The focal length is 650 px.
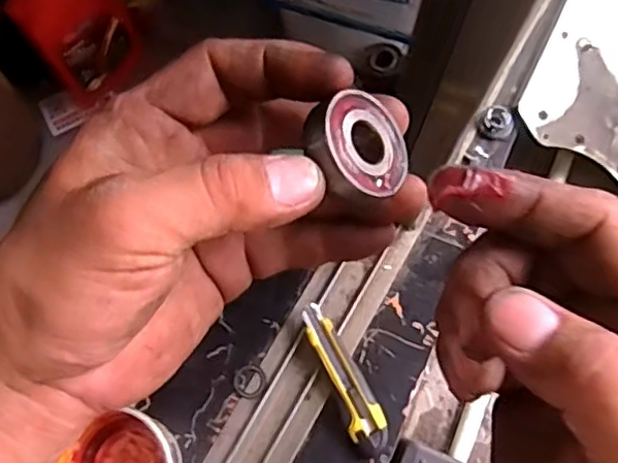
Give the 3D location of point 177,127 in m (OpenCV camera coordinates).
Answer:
(-0.047, -0.037, 0.226)

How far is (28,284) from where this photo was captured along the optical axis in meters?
0.186

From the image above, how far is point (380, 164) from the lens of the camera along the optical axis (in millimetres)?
223

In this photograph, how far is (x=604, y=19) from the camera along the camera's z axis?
803mm

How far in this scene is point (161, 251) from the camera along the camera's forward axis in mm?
190

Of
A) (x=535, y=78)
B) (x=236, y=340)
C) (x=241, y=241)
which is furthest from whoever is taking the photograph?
(x=535, y=78)

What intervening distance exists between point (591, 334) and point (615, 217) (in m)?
0.047

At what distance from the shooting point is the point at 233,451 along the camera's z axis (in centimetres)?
66.2

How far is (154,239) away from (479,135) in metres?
0.630

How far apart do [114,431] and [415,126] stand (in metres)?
0.444

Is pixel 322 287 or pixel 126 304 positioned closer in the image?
pixel 126 304

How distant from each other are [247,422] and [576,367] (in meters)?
0.541

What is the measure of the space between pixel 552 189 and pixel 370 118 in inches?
2.48

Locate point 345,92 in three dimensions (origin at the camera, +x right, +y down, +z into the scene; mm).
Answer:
(12, -47, 220)

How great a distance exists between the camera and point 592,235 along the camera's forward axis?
0.206 meters

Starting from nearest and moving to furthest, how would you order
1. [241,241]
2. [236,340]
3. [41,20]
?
[241,241]
[41,20]
[236,340]

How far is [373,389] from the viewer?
2.239 ft

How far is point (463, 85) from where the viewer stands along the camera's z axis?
1.340ft

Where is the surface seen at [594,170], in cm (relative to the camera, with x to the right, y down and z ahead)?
(33.4, -7.2, 79.3)

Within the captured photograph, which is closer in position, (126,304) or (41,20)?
(126,304)

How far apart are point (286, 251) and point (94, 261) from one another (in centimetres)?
8.8

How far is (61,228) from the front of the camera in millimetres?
189
